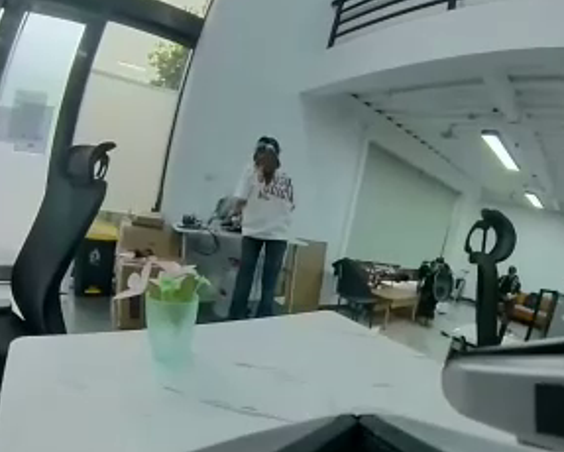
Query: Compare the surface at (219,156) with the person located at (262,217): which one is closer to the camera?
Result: the person located at (262,217)
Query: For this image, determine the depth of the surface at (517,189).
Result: approximately 3.85 meters
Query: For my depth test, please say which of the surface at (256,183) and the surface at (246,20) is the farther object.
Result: the surface at (246,20)
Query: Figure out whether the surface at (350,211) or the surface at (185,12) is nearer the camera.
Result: the surface at (185,12)
